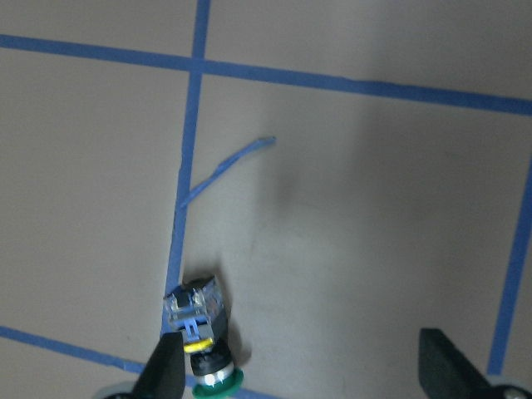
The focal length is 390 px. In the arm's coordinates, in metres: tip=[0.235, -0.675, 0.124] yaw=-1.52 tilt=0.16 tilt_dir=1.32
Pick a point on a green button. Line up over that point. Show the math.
Green button: at (218, 386)
Going straight down, the gripper lands at: (311, 268)
Offset right in the image: about -0.064 m
Offset up in the image: about -0.078 m
Image right, in the arm's axes = (cos(yaw), sin(yaw)) = (cos(-1.52), sin(-1.52)) = (0.051, -0.999)
Image up, in the arm's axes = (-sin(yaw), cos(yaw)) = (0.999, 0.051)
Move = offset right * image right + offset up * image up = -0.064 * (0.051, -0.999) + (-0.078) * (0.999, 0.051) = (-0.081, 0.060) m
New position = tip + move = (0.235, -0.675) + (-0.081, 0.060) = (0.154, -0.615) m
Distance to move = sqrt((-0.081)^2 + 0.060^2) = 0.101 m
Lined up to begin with (within 0.02 m)? 0.101 >= 0.02, so no
